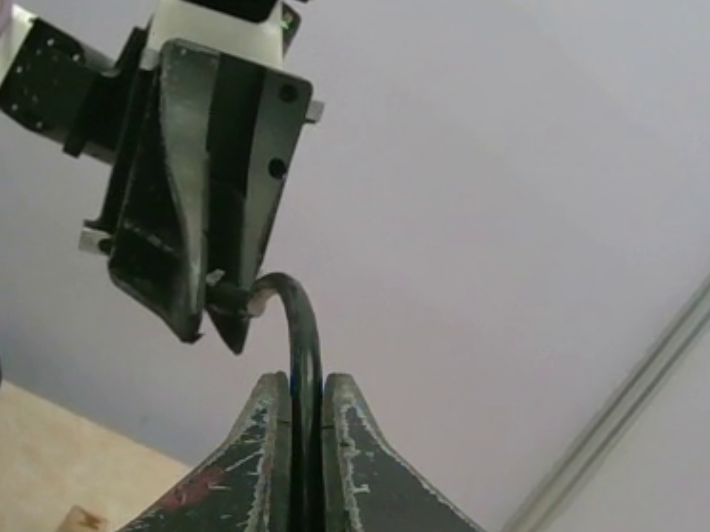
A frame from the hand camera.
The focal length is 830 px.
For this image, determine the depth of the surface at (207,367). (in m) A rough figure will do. around 0.90 meters
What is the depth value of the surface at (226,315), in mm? around 285 millimeters
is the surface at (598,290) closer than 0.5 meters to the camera no
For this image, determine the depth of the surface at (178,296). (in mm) around 287 millimeters
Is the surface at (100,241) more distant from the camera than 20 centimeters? yes
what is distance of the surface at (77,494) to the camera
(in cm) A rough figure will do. around 69 centimeters
